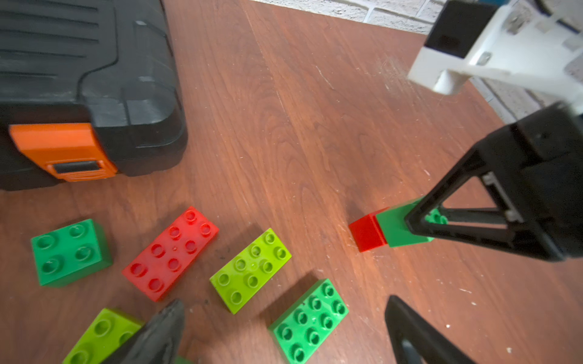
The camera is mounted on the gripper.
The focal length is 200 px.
the orange latch at <60, 152> depth estimate ... 13.0 centimeters
the green oblong brick at <311, 321> depth value ... 17.0 centimeters
range to the green square at <71, 251> ... 14.0 centimeters
the surface at <334, 329> or the surface at <363, 239> farther away ... The surface at <363, 239>
the surface at <470, 299> depth from viewpoint ... 24.9 centimeters
straight-line distance the green oblong brick at <311, 321> to the surface at <245, 108> ... 23.5 centimeters
Distance (the green square at <71, 251>, the surface at <135, 263>) ... 4.2 centimeters
